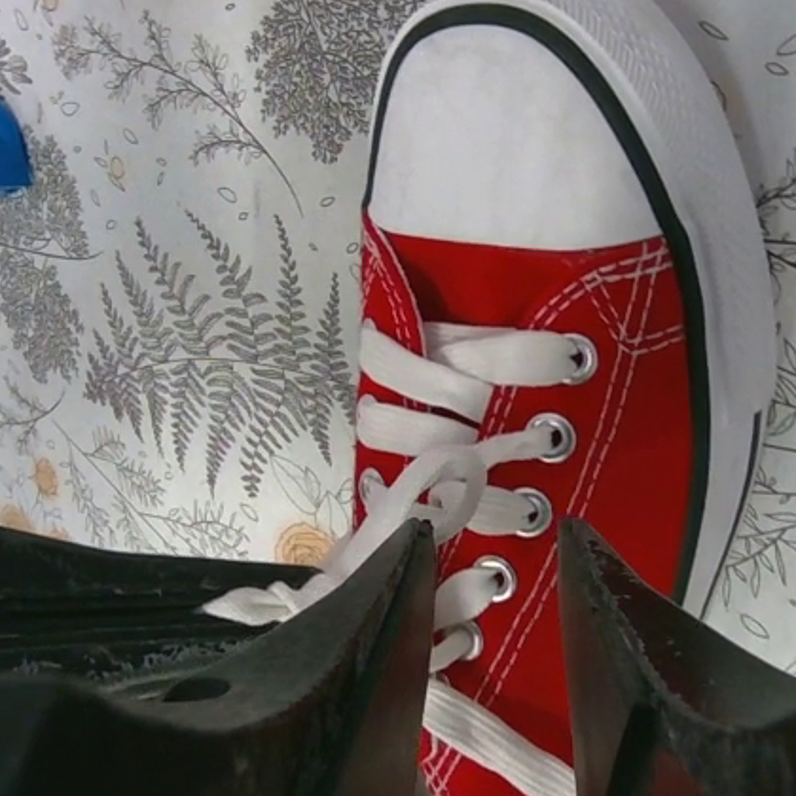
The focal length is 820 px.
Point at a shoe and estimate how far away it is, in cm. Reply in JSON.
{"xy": [565, 345], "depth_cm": 15.4}
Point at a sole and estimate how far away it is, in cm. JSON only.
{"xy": [582, 10], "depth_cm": 14.1}
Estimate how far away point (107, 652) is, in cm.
13.4
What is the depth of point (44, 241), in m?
0.324
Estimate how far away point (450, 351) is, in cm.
16.8
